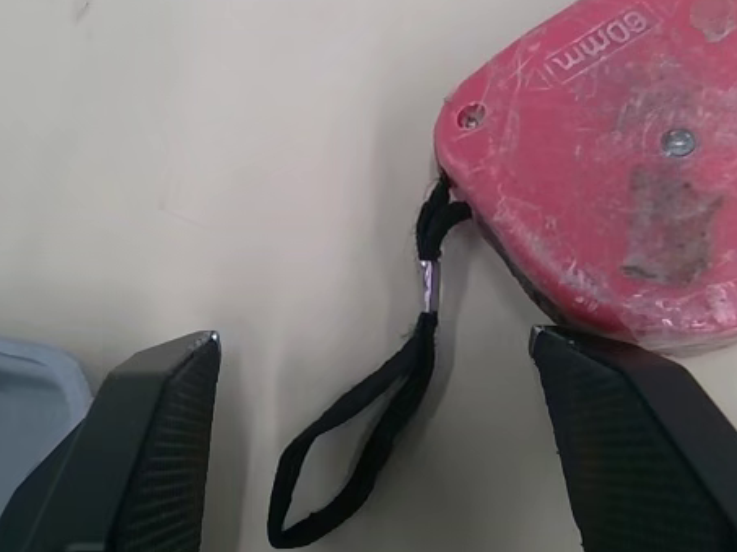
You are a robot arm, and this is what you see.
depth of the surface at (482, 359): 0.11 m
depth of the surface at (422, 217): 0.11 m
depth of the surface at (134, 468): 0.06 m
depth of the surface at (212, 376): 0.09 m
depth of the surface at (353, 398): 0.10 m
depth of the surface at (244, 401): 0.11 m
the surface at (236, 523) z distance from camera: 0.10 m
